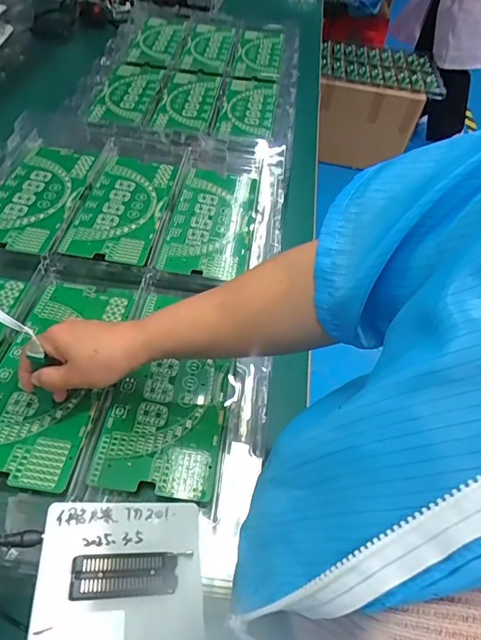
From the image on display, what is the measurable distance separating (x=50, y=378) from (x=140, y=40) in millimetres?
933

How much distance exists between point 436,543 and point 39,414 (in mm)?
380

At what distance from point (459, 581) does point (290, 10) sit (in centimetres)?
160.0

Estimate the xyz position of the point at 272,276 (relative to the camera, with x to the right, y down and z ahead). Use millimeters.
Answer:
(26, -35, 350)

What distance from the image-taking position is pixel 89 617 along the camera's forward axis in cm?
26.7

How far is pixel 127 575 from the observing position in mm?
283

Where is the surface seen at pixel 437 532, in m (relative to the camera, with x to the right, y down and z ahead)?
(0.075, 0.081, 0.164)

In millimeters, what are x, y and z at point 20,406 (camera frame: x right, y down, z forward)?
(-219, 86, 432)

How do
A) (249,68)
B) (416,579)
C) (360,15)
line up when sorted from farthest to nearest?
1. (360,15)
2. (249,68)
3. (416,579)

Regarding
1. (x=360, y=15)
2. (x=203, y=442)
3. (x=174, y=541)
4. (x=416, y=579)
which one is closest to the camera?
(x=416, y=579)

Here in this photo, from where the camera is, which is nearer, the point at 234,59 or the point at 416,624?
the point at 416,624

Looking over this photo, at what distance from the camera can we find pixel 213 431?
1.431 ft

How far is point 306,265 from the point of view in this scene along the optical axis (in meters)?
0.337

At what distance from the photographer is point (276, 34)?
103.8 cm

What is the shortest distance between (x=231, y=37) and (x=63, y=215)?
28.33 inches

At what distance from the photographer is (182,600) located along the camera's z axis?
0.293 metres

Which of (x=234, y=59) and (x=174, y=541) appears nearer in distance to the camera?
(x=174, y=541)

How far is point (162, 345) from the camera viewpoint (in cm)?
37.7

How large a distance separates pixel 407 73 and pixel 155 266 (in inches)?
67.41

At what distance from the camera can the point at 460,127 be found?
2.123m

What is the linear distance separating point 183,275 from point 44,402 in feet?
0.721

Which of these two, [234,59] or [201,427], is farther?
[234,59]

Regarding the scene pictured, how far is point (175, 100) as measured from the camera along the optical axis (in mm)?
869
